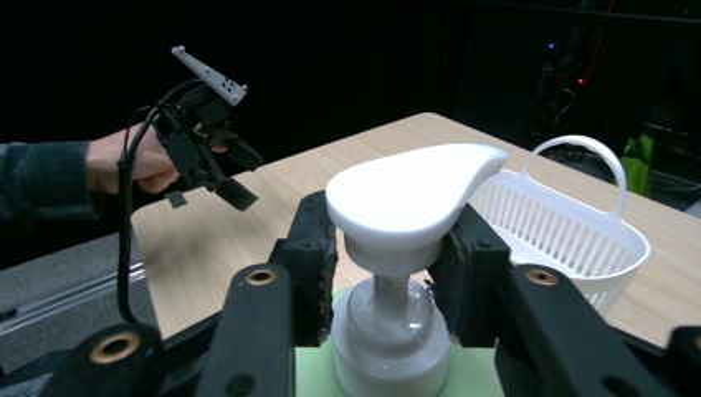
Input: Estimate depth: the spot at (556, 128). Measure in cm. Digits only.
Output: 189.4
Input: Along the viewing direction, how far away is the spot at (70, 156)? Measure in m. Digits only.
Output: 0.336
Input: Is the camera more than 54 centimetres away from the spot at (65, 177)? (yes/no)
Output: No.
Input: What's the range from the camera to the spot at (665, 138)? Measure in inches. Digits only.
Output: 70.9
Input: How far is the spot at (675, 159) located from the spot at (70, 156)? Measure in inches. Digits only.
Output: 91.5
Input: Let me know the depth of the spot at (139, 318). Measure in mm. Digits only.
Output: 1106
